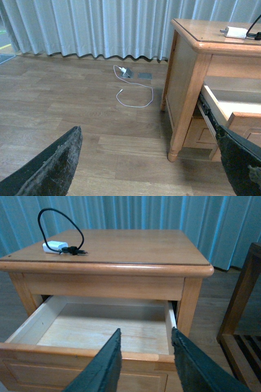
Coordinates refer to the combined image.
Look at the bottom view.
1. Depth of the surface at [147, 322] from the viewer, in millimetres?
roughly 477 mm
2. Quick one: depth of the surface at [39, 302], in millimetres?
roughly 441 mm
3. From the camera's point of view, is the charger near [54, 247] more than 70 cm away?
nope
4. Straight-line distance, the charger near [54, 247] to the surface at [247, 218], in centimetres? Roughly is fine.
roughly 157 cm
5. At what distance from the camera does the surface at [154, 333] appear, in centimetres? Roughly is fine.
roughly 44 cm
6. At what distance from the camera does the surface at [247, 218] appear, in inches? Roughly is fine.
roughly 52 in
